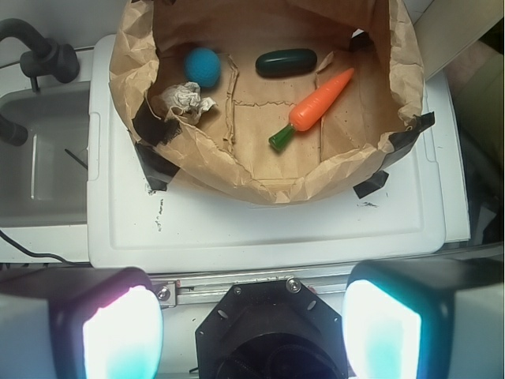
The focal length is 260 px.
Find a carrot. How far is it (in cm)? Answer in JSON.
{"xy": [315, 106], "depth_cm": 28.0}
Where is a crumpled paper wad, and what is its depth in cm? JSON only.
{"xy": [182, 99], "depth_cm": 27.4}
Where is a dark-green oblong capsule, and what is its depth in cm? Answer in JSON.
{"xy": [286, 62], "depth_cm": 29.2}
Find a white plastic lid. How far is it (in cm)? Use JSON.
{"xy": [260, 229], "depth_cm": 30.1}
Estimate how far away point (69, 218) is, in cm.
34.3
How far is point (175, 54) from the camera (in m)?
0.302
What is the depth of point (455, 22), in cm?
22.6
